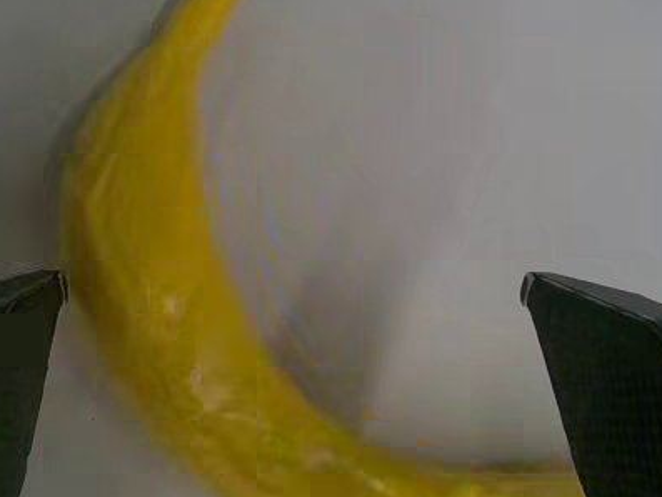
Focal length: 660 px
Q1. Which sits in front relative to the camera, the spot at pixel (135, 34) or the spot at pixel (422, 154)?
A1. The spot at pixel (135, 34)

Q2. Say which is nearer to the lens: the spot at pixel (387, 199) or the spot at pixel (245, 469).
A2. The spot at pixel (245, 469)

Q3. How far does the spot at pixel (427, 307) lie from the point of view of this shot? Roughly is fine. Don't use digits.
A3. Fifteen centimetres

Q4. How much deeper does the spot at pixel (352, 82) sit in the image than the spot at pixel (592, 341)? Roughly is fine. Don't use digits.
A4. Seven centimetres

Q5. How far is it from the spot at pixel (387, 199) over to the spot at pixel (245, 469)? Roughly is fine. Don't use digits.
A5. Seven centimetres

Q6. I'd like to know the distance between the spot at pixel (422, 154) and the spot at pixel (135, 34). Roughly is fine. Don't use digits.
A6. Seven centimetres

